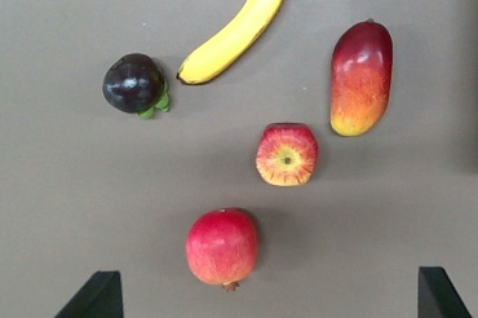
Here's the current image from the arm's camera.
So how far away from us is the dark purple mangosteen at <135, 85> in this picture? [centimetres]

Maybe 50.2 centimetres.

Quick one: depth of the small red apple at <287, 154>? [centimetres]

Roughly 50.3 centimetres.

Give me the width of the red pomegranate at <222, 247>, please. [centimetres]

About 7.6 centimetres across.

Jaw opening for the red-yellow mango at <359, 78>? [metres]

Looks like 0.060 metres.

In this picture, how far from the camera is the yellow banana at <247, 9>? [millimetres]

Looks like 517 millimetres.

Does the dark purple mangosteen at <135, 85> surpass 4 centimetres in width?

Yes

